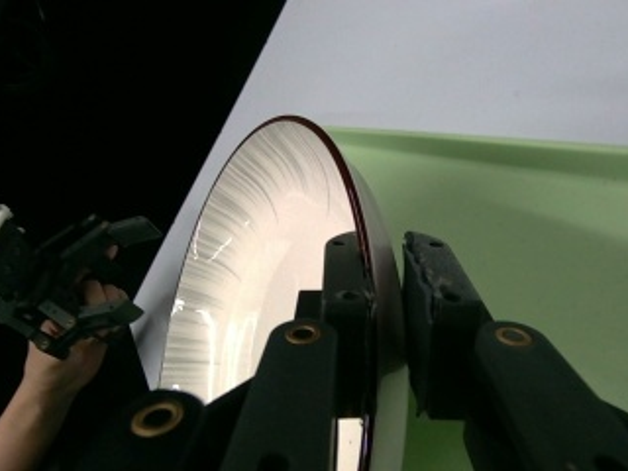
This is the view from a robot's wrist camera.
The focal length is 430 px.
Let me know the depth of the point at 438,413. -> 0.072 m
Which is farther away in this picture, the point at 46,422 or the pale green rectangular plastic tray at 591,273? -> the point at 46,422
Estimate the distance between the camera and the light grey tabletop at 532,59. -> 0.190 m
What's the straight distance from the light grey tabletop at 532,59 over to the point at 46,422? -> 0.502 m
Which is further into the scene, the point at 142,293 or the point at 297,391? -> the point at 142,293
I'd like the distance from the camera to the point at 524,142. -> 0.161 m
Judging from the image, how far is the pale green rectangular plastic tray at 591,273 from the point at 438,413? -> 0.096 m
